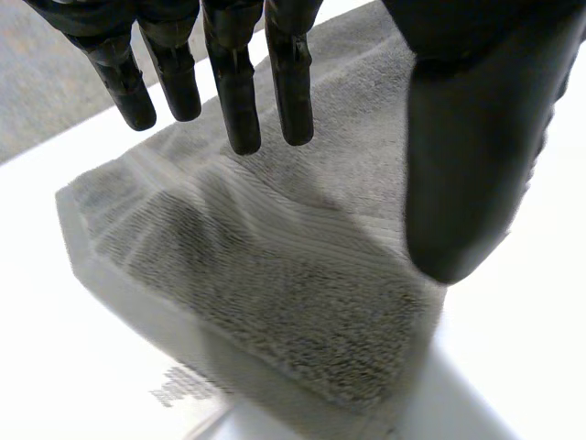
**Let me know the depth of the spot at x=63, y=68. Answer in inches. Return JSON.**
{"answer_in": 24.8}

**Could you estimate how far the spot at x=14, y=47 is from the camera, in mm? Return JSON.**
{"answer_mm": 590}

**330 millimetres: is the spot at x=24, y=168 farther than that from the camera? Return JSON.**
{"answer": true}

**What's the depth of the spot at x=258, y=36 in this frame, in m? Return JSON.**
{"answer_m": 0.700}

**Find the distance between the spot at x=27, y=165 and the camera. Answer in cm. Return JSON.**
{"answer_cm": 57.1}

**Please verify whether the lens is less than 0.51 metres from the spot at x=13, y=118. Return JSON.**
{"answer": false}

